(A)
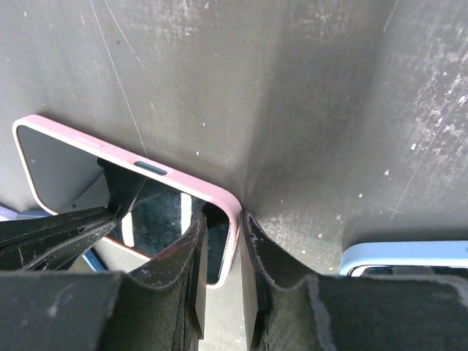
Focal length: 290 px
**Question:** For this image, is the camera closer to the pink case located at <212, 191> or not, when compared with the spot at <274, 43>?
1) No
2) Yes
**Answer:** 1

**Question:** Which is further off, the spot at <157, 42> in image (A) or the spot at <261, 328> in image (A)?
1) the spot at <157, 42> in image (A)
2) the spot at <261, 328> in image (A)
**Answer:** 1

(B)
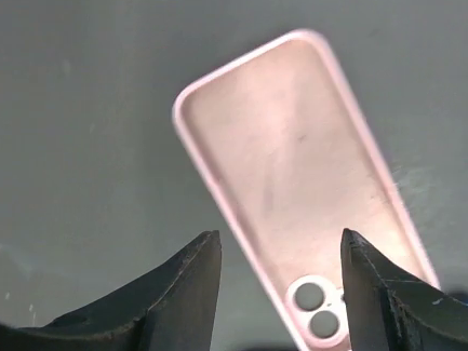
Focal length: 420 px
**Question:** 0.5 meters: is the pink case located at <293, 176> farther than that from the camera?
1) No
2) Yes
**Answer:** 1

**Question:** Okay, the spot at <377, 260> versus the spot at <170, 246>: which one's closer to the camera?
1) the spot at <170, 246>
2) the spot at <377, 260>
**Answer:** 2

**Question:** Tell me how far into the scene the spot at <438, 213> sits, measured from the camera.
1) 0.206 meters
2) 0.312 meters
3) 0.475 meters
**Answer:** 1

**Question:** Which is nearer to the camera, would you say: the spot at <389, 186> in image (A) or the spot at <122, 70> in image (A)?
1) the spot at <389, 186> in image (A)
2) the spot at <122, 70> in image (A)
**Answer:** 1

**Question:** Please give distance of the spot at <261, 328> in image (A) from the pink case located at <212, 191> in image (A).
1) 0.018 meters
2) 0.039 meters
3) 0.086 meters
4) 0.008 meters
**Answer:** 3

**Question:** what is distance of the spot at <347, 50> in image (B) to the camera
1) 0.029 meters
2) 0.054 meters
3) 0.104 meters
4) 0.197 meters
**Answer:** 4

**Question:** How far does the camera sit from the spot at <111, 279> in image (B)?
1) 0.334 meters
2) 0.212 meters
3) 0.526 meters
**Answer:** 2

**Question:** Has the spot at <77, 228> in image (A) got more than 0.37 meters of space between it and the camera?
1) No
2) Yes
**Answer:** 1

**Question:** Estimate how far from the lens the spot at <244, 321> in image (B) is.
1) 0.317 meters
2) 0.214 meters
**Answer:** 2

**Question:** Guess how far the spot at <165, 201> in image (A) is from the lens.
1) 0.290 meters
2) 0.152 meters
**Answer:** 2

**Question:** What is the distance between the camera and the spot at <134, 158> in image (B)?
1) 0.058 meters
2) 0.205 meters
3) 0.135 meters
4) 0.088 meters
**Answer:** 2

